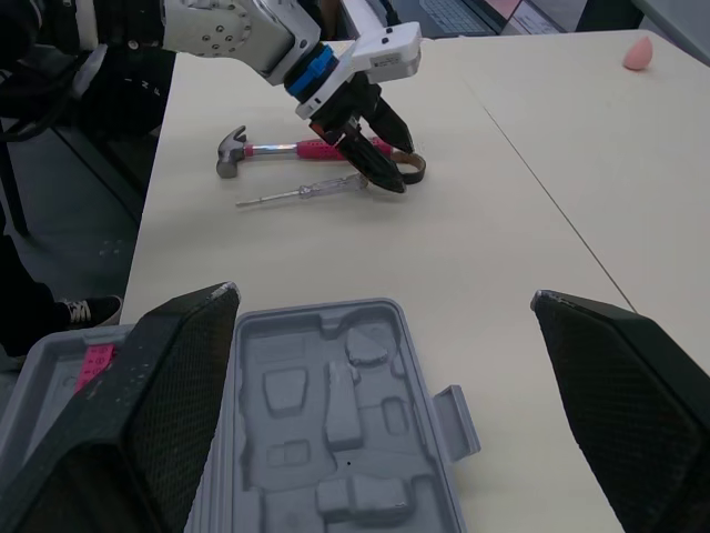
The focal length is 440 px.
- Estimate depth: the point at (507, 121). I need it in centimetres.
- around 51.9 centimeters
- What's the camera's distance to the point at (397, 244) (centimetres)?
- around 37.6 centimeters
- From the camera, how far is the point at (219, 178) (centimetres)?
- around 43.3 centimeters
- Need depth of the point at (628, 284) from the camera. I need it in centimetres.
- around 35.4 centimeters
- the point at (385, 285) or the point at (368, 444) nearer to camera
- the point at (368, 444)
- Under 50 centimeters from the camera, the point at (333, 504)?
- yes
